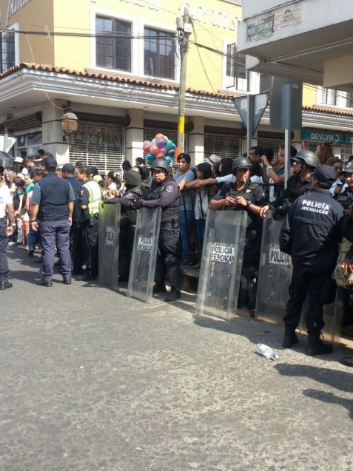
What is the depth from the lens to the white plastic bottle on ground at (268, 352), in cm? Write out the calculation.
Edges: (256, 347), (278, 358)
Actual span across the view ~ 23.8 cm
Span in pixels = sqrt((278 - 256)**2 + (358 - 347)**2) = 25 px
Focal length ~ 470 px
Depth = focal length * actual span / span in pixels = 470 * 23.8 / 25 = 447.4 cm
